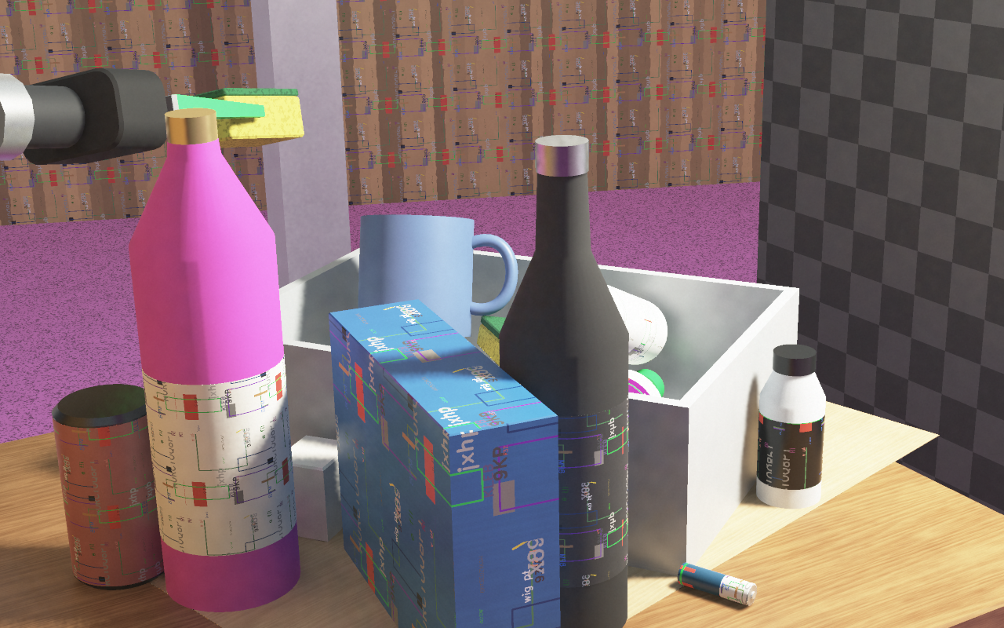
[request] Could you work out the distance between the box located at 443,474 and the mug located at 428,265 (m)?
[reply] 0.378
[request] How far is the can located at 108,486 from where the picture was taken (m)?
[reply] 0.929
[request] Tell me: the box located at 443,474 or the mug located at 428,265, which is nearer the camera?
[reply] box
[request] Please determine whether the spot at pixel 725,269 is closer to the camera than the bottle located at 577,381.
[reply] No
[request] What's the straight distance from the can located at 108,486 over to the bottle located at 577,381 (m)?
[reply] 0.319
